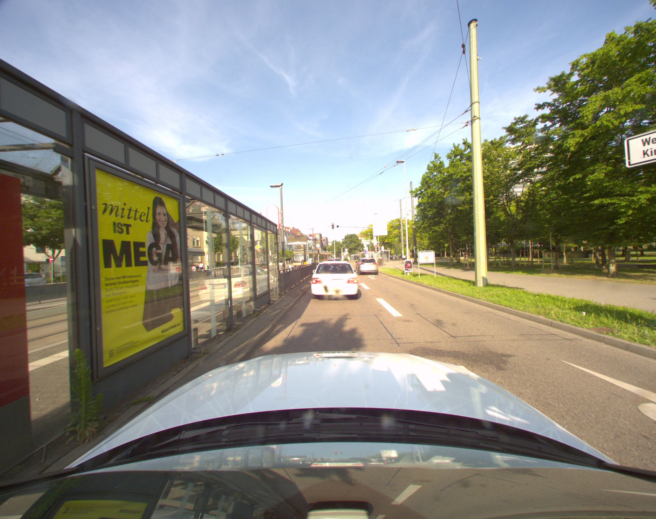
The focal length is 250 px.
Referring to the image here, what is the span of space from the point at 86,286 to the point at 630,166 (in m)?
7.74

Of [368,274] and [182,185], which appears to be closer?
[182,185]

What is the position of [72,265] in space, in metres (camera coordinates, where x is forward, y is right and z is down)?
(1.96, -2.08, 0.06)

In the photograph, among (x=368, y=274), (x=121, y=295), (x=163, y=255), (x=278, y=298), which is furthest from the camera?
(x=368, y=274)

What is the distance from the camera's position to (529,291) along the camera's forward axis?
28.3 feet

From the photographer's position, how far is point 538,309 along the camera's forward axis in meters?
6.26

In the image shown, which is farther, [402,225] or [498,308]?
[402,225]

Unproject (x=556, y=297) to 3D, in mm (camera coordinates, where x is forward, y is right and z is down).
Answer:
(7161, 6520, 1122)

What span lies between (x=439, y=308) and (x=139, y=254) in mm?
7246

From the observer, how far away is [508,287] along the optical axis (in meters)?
9.65

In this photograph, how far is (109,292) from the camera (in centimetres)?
221

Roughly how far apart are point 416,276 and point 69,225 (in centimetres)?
1684

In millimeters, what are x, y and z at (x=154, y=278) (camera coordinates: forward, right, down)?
(2794, -2031, 229)

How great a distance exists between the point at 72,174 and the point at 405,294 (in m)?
10.1

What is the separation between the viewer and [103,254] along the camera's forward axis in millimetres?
2148

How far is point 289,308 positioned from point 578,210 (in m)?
12.9

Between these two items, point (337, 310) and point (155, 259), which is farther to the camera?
point (337, 310)

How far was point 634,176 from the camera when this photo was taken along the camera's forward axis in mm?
9352

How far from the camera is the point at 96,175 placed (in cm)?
214

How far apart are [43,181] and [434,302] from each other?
9178mm

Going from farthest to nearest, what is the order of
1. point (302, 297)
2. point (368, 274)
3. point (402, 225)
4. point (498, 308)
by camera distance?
point (402, 225) > point (368, 274) > point (302, 297) > point (498, 308)

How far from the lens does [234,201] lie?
5821 mm

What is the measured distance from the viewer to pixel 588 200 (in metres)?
10.2
